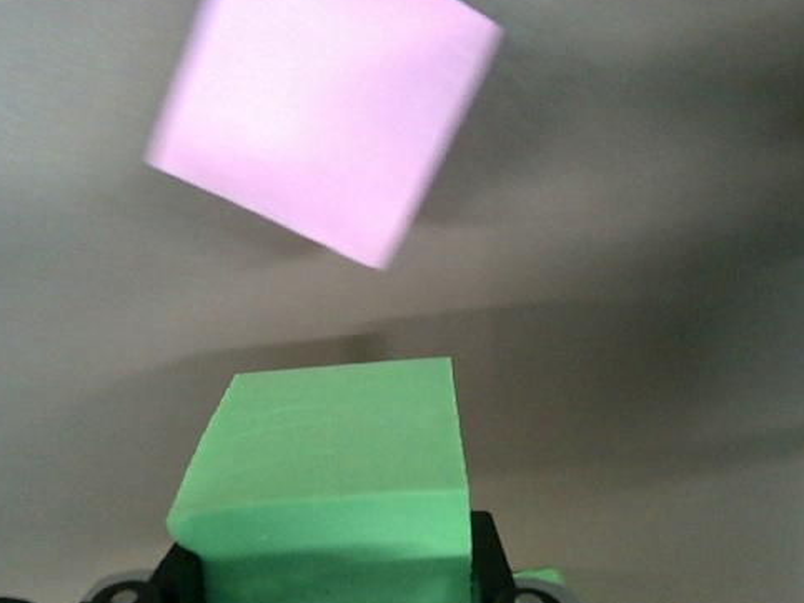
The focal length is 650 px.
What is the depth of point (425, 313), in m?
0.23
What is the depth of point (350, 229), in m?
0.15
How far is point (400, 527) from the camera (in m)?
0.13
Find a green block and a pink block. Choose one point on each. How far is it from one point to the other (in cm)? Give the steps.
Green block: pixel (322, 503), depth ≈ 12.6 cm
Pink block: pixel (330, 75), depth ≈ 14.2 cm
Difference across the image ≈ 9.0 cm
Depth difference = 14.2 − 12.6 = 1.6 cm
Distance = √(difference across the image² + depth difference²) = √(9.0² + 1.6²) = 9.1 cm
